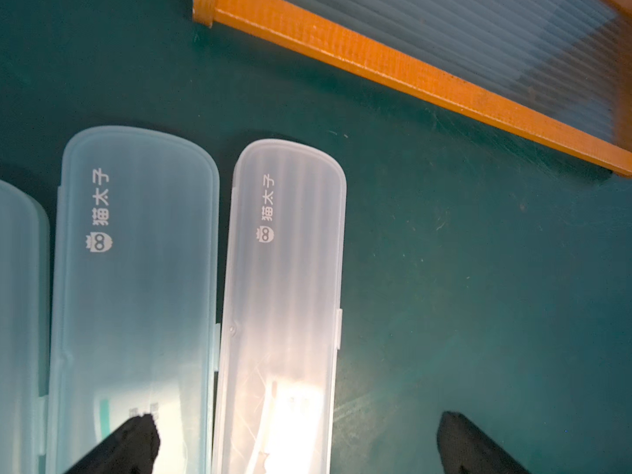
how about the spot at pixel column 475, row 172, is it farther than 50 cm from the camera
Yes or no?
no
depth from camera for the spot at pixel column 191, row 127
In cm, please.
17.0 cm
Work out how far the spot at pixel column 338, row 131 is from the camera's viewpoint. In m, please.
0.211 m
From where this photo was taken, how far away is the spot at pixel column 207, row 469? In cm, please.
15.7 cm
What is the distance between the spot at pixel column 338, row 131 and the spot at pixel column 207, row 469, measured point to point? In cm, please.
21.2 cm
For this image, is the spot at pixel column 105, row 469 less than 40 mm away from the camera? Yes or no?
no
